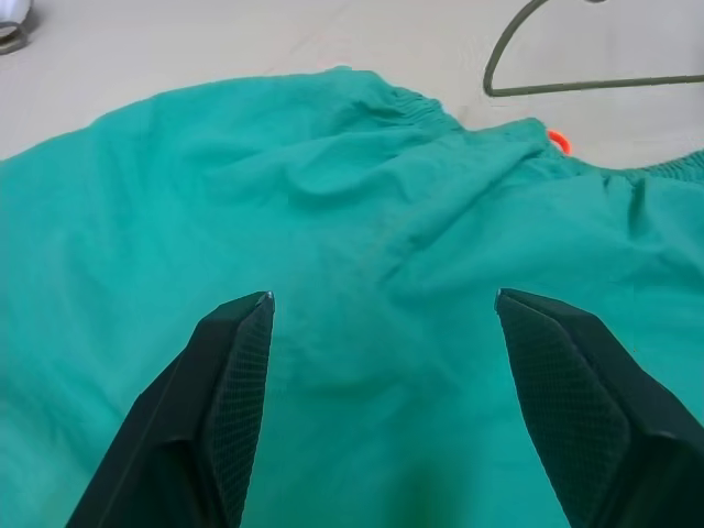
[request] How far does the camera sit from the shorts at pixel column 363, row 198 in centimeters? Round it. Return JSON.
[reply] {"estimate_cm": 21}
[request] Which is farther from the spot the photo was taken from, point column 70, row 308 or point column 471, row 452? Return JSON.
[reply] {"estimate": "point column 70, row 308"}
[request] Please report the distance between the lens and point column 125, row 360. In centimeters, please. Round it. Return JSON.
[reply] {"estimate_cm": 17}
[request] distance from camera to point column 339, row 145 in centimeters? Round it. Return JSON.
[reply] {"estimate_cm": 23}
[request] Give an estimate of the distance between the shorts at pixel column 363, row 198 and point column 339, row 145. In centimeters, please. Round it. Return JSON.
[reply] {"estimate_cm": 4}
